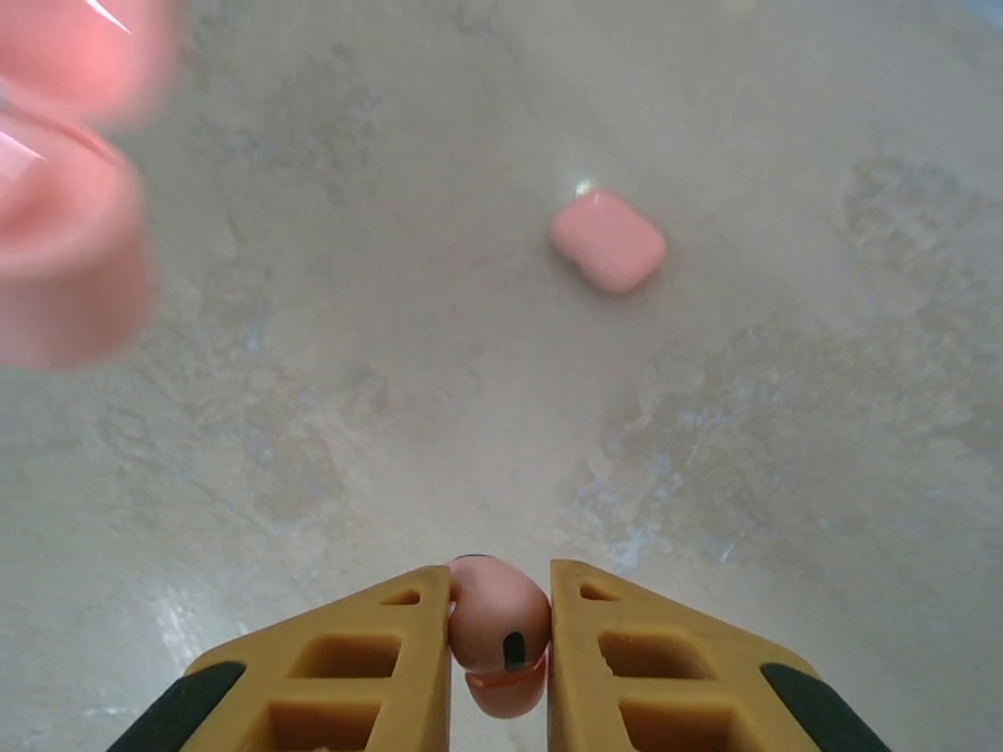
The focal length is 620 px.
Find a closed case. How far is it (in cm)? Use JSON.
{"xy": [608, 240], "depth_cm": 32.3}
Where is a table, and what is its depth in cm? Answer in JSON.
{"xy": [392, 408], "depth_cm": 31.3}
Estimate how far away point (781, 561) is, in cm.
27.1
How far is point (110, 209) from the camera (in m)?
0.062
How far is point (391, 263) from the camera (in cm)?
35.0
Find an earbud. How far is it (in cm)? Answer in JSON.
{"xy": [499, 622], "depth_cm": 8.2}
